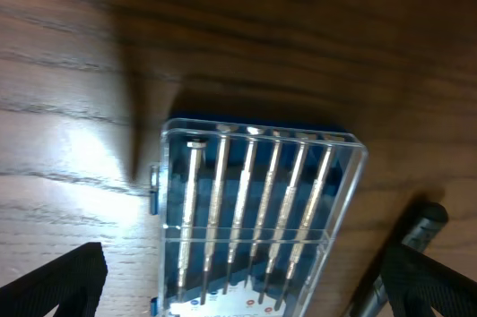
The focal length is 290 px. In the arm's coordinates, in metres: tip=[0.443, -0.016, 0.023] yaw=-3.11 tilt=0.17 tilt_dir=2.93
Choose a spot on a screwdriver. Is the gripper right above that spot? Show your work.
Screwdriver: at (255, 131)
Where the gripper would land: (230, 217)
Error right in the picture ≈ 0.009 m
Error up in the picture ≈ 0.038 m
Picture right, in the arm's axes = (cos(yaw), sin(yaw)) = (cos(-3.11), sin(-3.11)) = (-1.000, -0.032)
Picture up, in the arm's axes = (-sin(yaw), cos(yaw)) = (0.032, -1.000)
Move = error right · picture right + error up · picture up = 0.009 · (-1.000, -0.032) + 0.038 · (0.032, -1.000) = (-0.008, -0.038) m
Target = tip + move = (0.443, -0.016) + (-0.008, -0.038) = (0.435, -0.054) m
Distance to move = √((-0.008)² + (-0.038)²) = 0.039 m
Lined up (within 0.02 m)? 0.039 ≥ 0.02, so no
